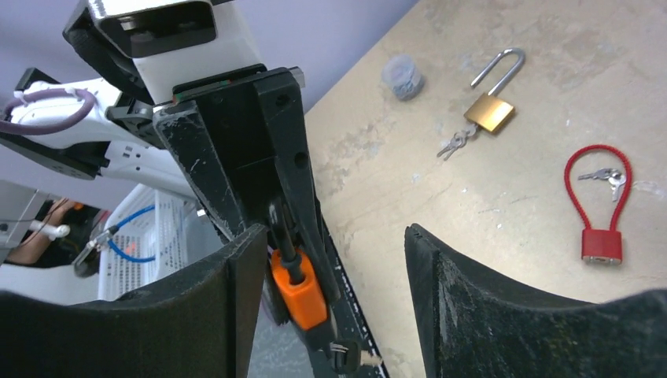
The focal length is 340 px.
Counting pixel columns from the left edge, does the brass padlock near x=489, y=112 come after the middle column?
Yes.
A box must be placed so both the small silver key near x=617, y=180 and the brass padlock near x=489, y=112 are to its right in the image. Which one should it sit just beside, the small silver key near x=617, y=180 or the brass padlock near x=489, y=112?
The brass padlock.
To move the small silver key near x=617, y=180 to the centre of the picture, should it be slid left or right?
Left.
